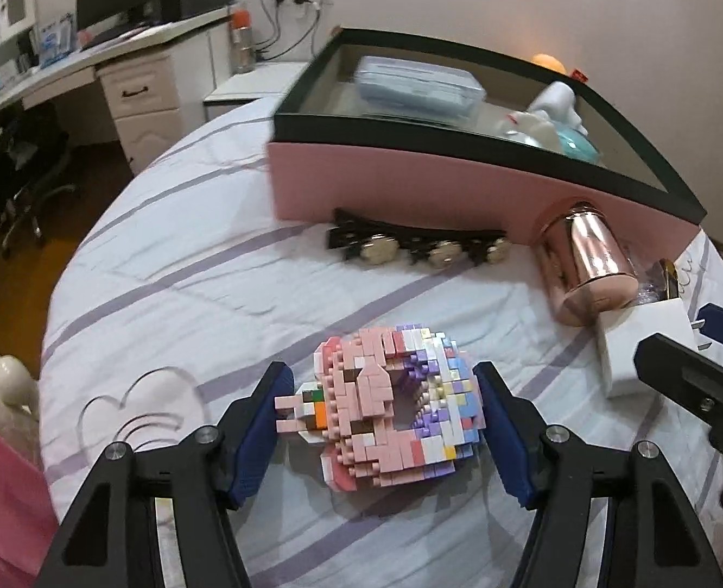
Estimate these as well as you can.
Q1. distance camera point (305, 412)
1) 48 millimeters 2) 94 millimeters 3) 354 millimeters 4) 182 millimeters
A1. 2) 94 millimeters

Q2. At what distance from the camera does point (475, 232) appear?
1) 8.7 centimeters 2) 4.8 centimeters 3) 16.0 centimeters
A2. 3) 16.0 centimeters

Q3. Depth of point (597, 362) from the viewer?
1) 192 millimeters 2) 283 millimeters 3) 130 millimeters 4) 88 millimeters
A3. 3) 130 millimeters

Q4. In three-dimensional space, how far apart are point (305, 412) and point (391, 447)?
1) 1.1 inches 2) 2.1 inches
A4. 1) 1.1 inches

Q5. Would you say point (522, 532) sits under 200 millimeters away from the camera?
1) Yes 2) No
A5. 1) Yes

